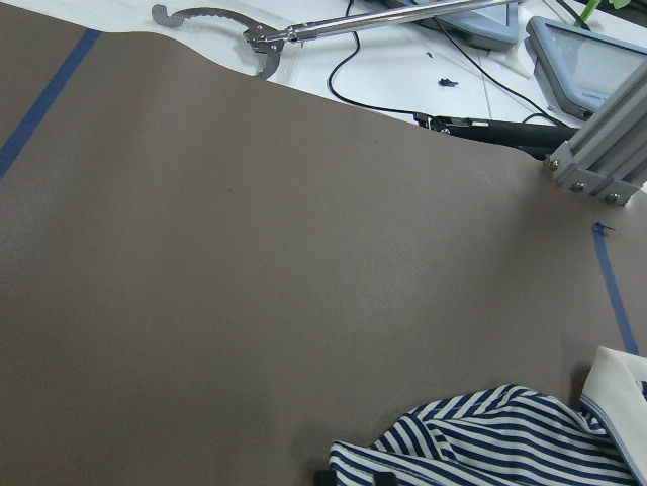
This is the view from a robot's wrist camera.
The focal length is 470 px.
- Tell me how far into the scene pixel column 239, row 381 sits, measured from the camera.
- It's roughly 22.7 cm from the lens.
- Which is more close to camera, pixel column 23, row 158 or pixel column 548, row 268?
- Pretty sure it's pixel column 23, row 158.
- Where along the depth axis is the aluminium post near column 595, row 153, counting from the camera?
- The aluminium post near column 595, row 153 sits about 35.3 cm away.
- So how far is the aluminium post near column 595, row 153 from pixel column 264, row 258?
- 26.4 cm
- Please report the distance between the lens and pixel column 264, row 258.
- It's roughly 26.9 cm from the lens.
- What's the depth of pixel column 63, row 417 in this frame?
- Roughly 19.7 cm.
